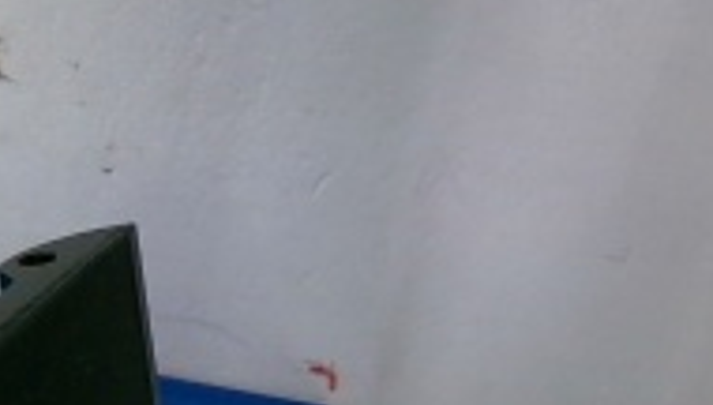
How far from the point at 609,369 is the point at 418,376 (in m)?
0.064

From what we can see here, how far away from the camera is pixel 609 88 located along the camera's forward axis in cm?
24.1

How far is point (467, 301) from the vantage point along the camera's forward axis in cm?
25.9

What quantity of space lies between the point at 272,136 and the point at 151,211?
1.74 inches

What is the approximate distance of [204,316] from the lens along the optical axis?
267 millimetres

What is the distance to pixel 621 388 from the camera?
0.859 ft

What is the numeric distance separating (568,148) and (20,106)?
0.539ft

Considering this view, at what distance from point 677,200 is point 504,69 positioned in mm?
69

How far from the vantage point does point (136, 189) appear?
0.259m

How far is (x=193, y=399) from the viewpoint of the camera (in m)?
0.257

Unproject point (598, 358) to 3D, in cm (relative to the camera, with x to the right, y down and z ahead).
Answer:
(8.0, 5.2, 26.0)

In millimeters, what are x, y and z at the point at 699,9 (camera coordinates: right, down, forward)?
(103, -58, 234)

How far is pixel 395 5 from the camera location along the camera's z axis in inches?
9.49

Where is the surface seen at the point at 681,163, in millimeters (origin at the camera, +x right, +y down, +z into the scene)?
(101, -12, 244)

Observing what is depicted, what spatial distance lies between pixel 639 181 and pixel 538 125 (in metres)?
0.037

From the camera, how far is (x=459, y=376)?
0.265 m

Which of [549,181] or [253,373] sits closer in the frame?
[549,181]

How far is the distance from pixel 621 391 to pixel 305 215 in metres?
0.119

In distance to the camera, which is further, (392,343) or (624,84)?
(392,343)

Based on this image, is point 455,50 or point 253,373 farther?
point 253,373

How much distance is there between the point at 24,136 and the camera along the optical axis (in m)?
0.258
